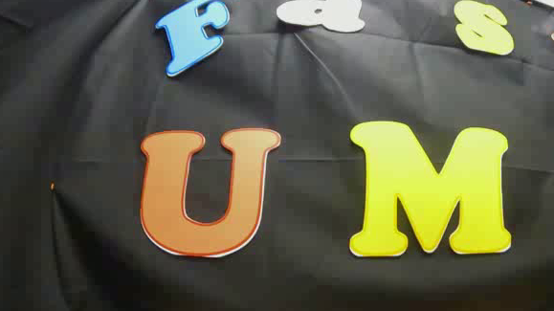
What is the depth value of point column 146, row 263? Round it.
56 cm.
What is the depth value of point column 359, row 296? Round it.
47 cm.
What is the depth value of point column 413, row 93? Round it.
53 cm.
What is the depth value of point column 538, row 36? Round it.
52 cm.
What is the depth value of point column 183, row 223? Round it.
56 cm.
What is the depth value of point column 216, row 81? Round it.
59 cm.
